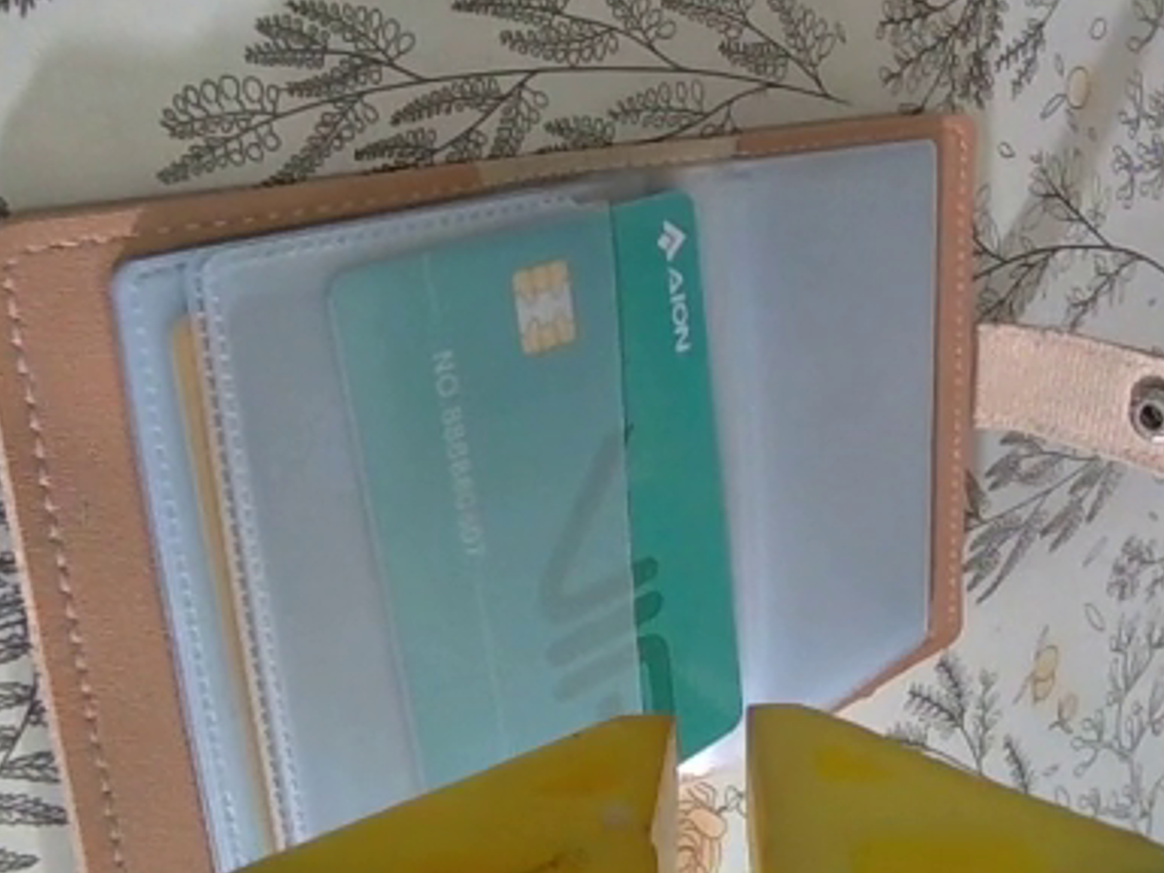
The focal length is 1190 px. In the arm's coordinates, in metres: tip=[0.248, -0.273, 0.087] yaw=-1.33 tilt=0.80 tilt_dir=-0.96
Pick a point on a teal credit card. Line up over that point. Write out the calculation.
Teal credit card: pixel (531, 486)
Spot straight below the gripper: (349, 566)
Gap right in the picture ≈ 0.025 m
Gap up in the picture ≈ 0.004 m
Picture right, in the arm's axes = (cos(yaw), sin(yaw)) = (cos(-1.33), sin(-1.33)) = (0.238, -0.971)
Picture up, in the arm's axes = (-sin(yaw), cos(yaw)) = (0.971, 0.238)
Move = gap right * picture right + gap up * picture up = 0.025 * (0.238, -0.971) + 0.004 * (0.971, 0.238) = (0.010, -0.023) m
New position = tip + move = (0.248, -0.273) + (0.010, -0.023) = (0.258, -0.296) m
Length of the move = sqrt(0.010^2 + (-0.023)^2) = 0.025 m
Lined up already (within 0.02 m)? 0.025 >= 0.02, so no
